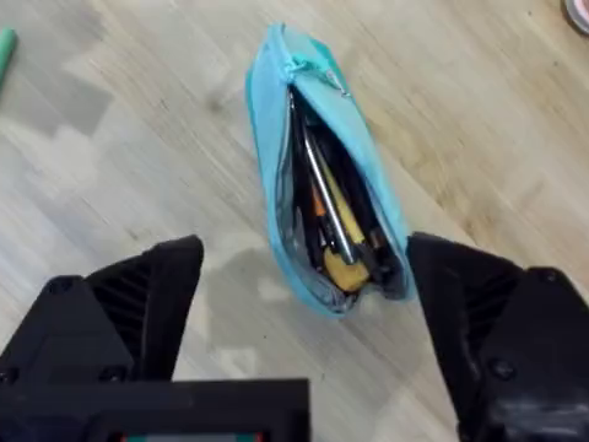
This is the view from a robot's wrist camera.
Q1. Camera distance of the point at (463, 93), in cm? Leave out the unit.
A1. 40.8

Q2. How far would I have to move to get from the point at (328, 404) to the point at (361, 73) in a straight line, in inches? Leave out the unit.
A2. 11.6

